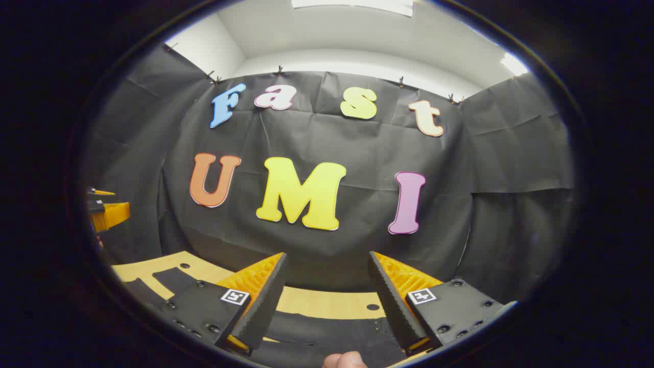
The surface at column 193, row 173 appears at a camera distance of 51.3 cm.
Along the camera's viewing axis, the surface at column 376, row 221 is 50.7 cm out.
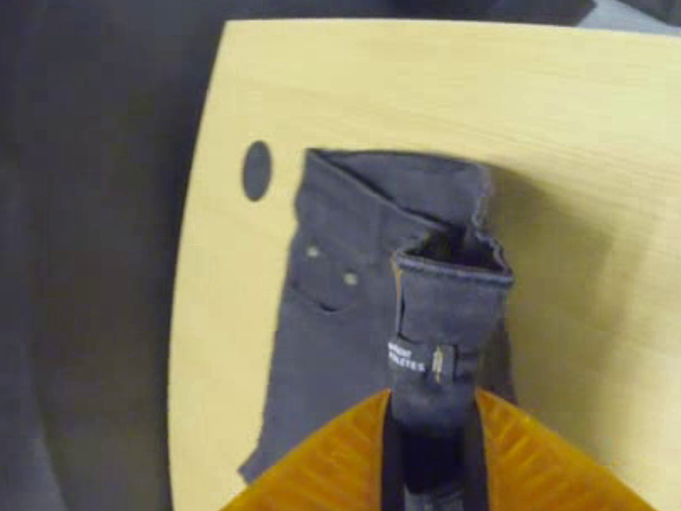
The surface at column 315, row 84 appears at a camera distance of 40.7 cm.
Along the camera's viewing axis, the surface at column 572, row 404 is 25.4 cm out.
